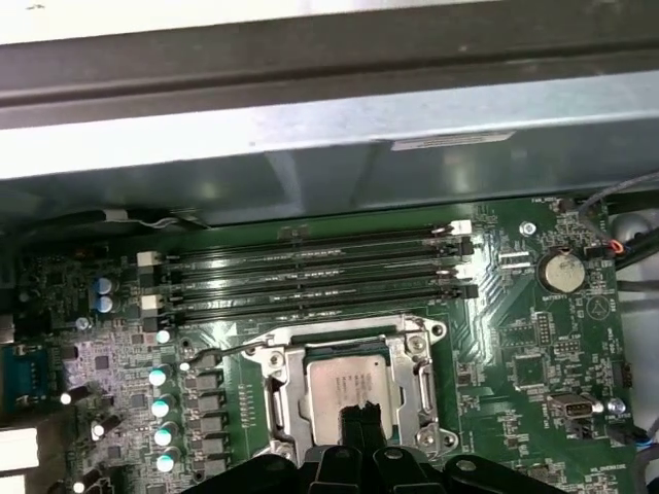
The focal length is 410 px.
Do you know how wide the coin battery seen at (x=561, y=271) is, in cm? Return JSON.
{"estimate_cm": 2.3}

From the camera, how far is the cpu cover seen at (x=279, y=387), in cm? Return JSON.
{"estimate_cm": 20.1}

